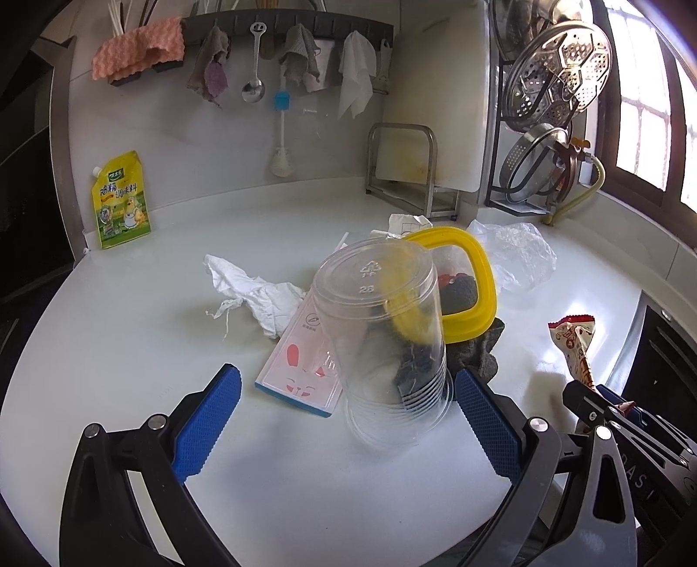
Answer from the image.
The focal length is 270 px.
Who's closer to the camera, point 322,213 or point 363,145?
Point 322,213
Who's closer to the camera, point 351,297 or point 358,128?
Point 351,297
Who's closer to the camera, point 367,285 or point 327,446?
Point 367,285
